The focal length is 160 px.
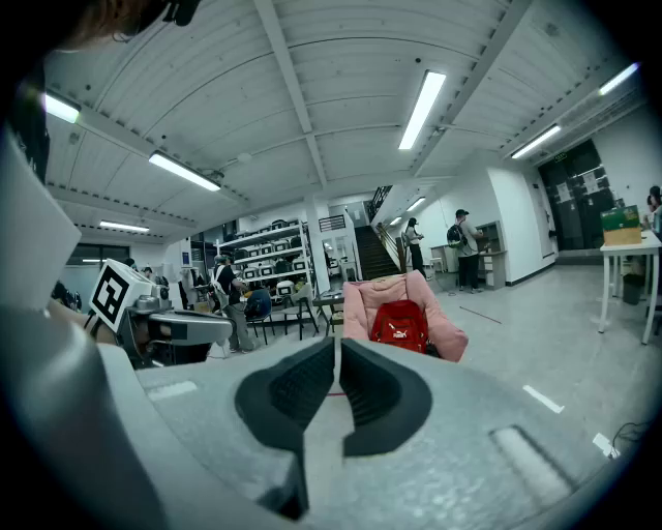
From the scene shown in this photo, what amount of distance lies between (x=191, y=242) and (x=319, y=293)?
19.817ft

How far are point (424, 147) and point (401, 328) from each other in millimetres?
3242

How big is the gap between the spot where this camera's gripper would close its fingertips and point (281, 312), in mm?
2612

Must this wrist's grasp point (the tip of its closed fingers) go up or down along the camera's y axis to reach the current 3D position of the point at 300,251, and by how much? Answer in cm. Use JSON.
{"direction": "up", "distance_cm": 25.6}

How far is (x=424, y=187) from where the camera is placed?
424.0 centimetres

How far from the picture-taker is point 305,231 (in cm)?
323.2

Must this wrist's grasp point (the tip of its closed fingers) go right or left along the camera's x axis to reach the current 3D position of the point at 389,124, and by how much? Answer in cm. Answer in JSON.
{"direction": "right", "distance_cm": 78.7}

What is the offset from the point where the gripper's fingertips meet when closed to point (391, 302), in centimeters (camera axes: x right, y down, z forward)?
(41.4, 24.0, 95.8)

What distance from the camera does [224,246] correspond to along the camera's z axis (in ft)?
10.097

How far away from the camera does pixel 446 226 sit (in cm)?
392.0

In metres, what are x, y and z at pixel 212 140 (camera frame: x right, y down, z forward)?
(-1.634, -1.630, 1.462)

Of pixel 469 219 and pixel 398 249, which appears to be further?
pixel 398 249

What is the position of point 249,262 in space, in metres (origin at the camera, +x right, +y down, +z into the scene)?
(-1.844, 0.014, 3.172)

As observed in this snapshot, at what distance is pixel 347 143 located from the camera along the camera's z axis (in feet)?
7.203

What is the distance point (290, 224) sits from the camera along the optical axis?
303.5cm

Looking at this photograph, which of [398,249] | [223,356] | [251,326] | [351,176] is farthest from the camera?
[398,249]

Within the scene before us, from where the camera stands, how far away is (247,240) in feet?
10.015

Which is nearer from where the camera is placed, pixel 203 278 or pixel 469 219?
pixel 469 219

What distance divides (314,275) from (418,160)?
3301mm

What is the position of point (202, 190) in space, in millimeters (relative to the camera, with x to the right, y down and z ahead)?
(-2678, -1434, 2458)

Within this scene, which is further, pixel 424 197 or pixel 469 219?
pixel 424 197

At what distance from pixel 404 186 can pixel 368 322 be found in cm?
442.7

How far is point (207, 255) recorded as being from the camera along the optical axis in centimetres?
571.8

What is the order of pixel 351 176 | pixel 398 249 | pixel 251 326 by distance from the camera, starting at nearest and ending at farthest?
pixel 251 326, pixel 351 176, pixel 398 249

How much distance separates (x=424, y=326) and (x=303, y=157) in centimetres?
290.8

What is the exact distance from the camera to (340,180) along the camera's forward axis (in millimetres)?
3320

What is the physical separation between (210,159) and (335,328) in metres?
3.302
